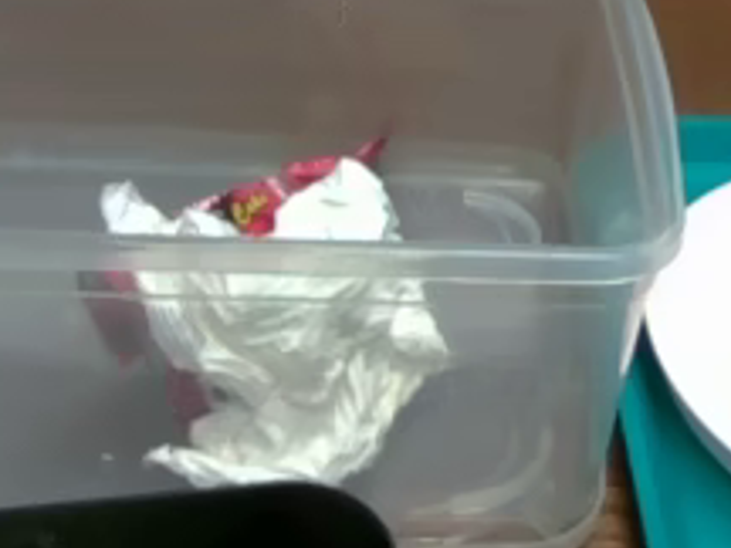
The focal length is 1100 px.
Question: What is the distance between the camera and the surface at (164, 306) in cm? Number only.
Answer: 24.1

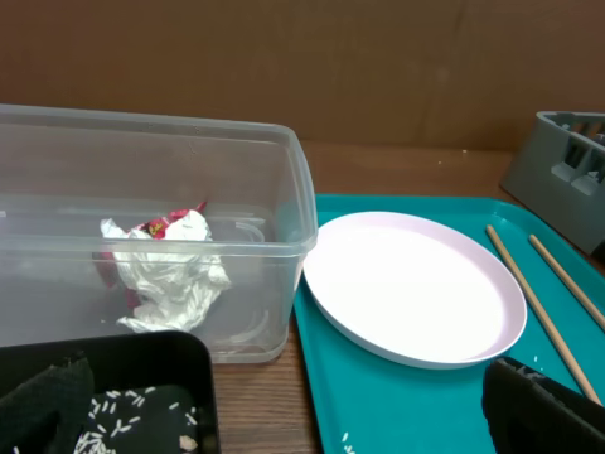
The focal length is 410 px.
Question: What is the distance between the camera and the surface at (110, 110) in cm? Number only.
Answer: 56.6

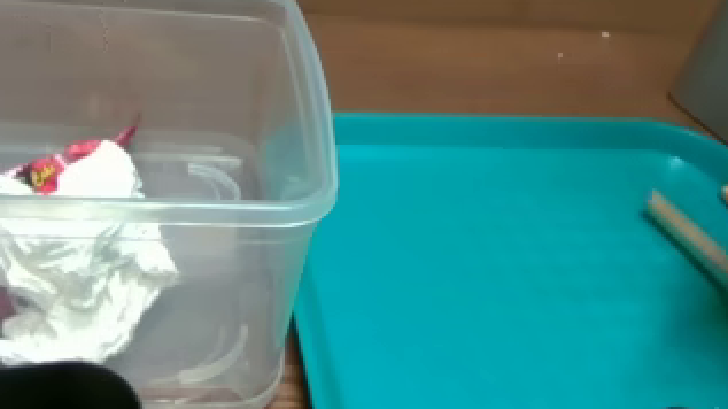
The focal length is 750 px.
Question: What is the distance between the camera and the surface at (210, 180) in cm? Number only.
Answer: 39.3

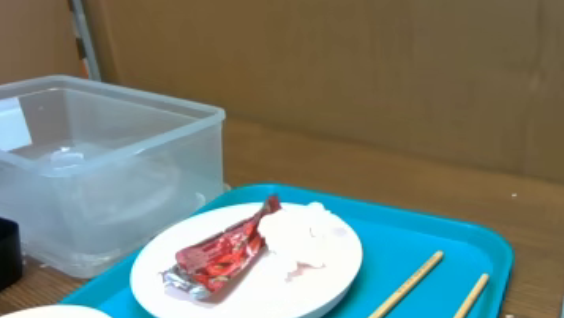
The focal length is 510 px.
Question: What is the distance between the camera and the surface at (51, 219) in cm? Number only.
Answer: 45.3

